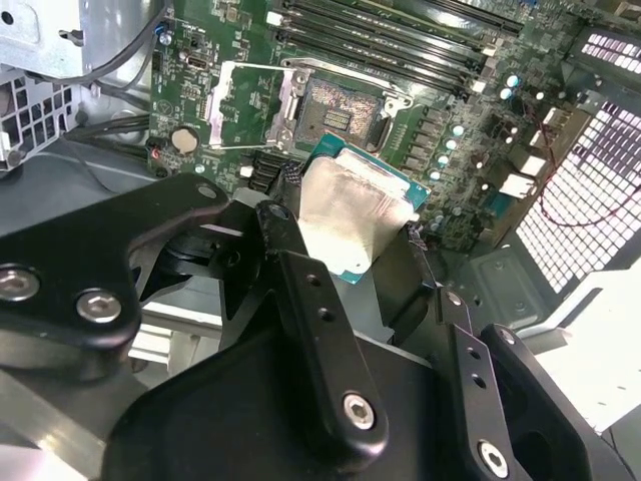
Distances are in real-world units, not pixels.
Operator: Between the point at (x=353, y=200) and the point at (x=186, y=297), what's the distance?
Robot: Approximately 13.9 centimeters.
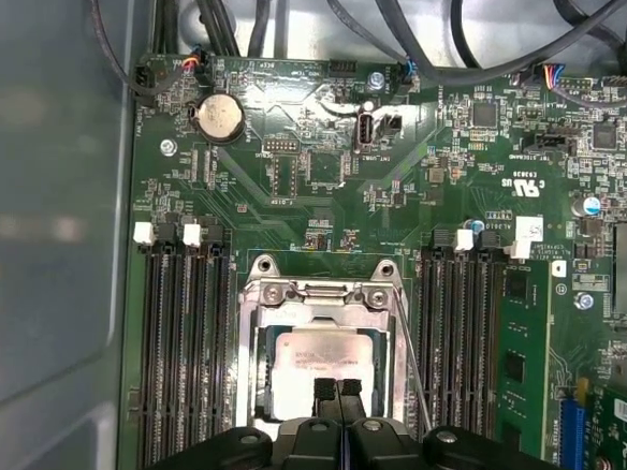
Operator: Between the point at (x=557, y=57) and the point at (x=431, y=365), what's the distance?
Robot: Approximately 16.4 centimeters.
